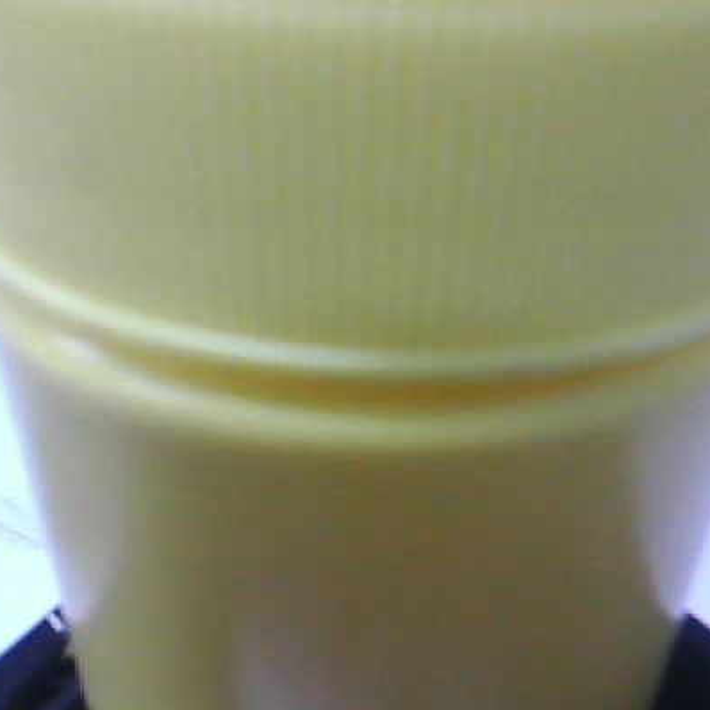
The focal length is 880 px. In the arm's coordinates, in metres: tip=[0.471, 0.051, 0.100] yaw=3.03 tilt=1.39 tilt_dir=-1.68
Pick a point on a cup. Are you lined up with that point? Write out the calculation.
Cup: pixel (384, 302)
Spot straight below the gripper: below the image
Error right in the image ≈ 0.001 m
Error up in the image ≈ -0.019 m (as if seen from straight overhead; perspective puts the point's pixel above the landing spot)
Image right, in the arm's axes = (cos(yaw), sin(yaw)) = (cos(3.03), sin(3.03)) = (-0.994, 0.111)
Image up, in the arm's axes = (-sin(yaw), cos(yaw)) = (-0.111, -0.994)
Move = error right · image right + error up · image up = 0.001 · (-0.994, 0.111) + (-0.019) · (-0.111, -0.994) = (0.001, 0.019) m
New position = tip + move = (0.471, 0.051) + (0.001, 0.019) = (0.472, 0.070) m
Distance to move = √(0.001² + 0.019²) = 0.019 m
Lined up (within 0.02 m)? 0.019 < 0.02, so yes
